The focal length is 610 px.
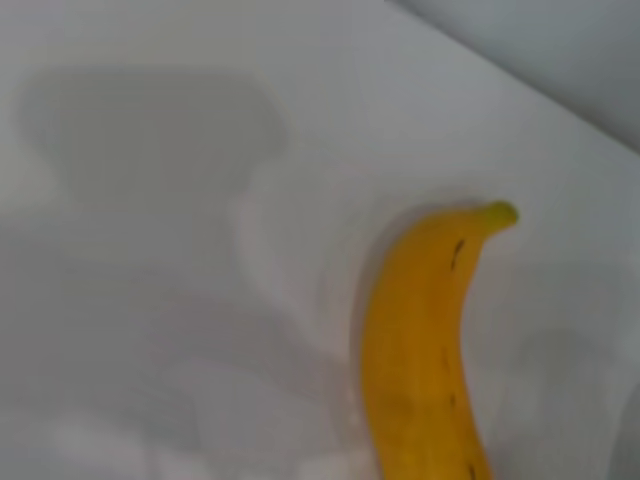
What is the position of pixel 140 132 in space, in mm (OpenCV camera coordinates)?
(-67, -43, 237)

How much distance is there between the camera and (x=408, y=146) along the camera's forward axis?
287 millimetres

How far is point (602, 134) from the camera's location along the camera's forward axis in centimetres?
34.2

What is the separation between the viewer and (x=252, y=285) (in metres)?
0.24

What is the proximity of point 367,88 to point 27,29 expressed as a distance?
5.63 inches

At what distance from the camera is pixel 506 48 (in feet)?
1.06

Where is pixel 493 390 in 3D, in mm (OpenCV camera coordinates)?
(82, 67, 278)

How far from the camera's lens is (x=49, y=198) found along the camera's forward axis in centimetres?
21.8

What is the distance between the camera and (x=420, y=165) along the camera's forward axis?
28.8 centimetres

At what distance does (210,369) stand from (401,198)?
11.6 cm

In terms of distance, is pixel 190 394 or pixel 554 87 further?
pixel 554 87

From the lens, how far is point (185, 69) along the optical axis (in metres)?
0.25

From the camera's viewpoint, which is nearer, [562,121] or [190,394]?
[190,394]

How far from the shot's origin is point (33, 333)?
0.21m

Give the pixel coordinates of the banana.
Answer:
[420, 350]

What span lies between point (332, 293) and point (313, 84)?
0.310ft

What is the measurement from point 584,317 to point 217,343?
189mm
